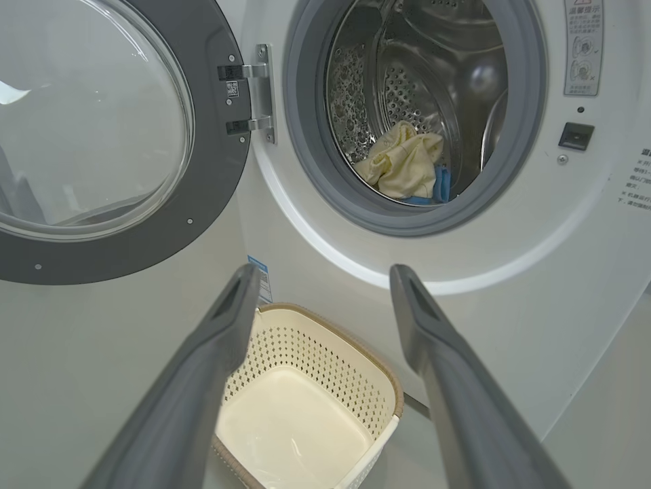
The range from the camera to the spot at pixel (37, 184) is 37.3 centimeters.
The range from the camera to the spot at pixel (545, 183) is 32.6 centimeters.
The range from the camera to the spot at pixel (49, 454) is 46.6 centimeters.
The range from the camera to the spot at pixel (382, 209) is 48.8 centimeters.
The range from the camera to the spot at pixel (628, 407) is 56.6 centimeters.
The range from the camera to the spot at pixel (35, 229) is 38.7 centimeters.
